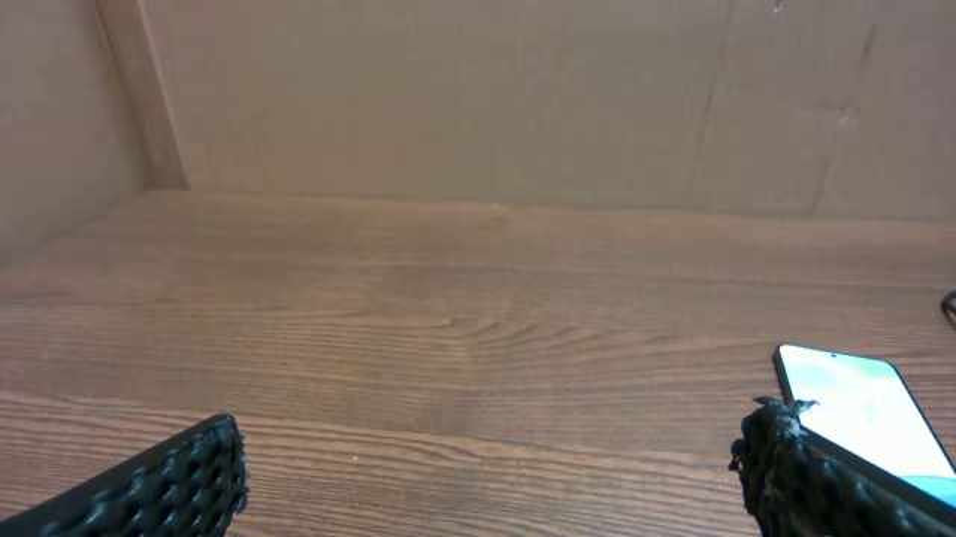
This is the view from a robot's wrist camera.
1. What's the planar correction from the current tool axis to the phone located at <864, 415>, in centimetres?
Move 24.3 centimetres right and 14.4 centimetres down.
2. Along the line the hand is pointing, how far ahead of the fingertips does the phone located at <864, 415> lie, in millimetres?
Approx. 161 millimetres.
